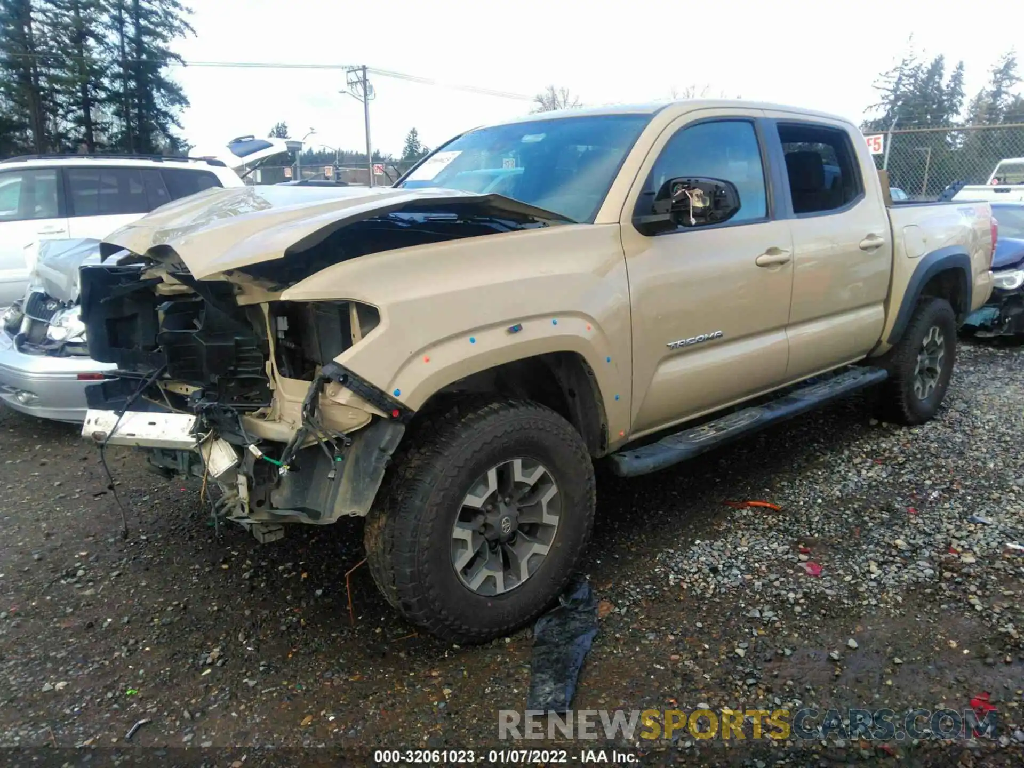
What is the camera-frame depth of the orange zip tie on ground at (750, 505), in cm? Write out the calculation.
Edge pixels: (725, 503), (780, 506)
Actual size across the line of sight ≈ 29.3 cm
Apparent size = sqrt((780 - 725)^2 + (506 - 503)^2) = 55 px
Focal length ≈ 740 px
Distance = focal length * actual size / apparent size = 740 * 29.3 / 55 = 394.2 cm
